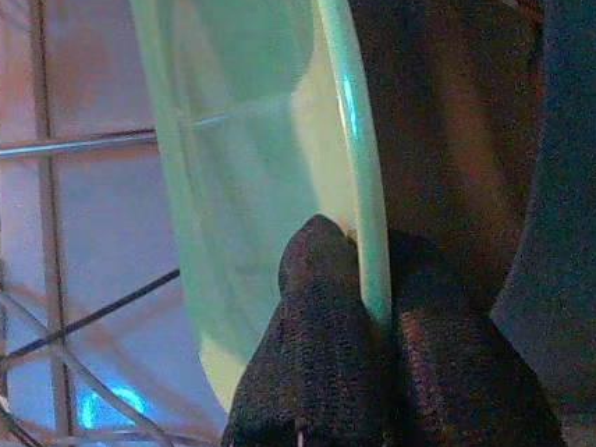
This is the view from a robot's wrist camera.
What's the depth of the spot at pixel [57, 288] in this frame?

The spot at pixel [57, 288] sits about 50.5 cm away.

Say which is more distant from the camera: the spot at pixel [371, 177] or the spot at pixel [208, 109].

The spot at pixel [208, 109] sits farther back.

What is the distance between the spot at pixel [57, 288] and the spot at pixel [314, 304], measured point to point?

That's roughly 48.5 cm.

Range to the spot at pixel [314, 304]?

7.1 cm.

Which of the spot at pixel [212, 123] or the spot at pixel [273, 48] is the shorter distance from the camera?

The spot at pixel [273, 48].

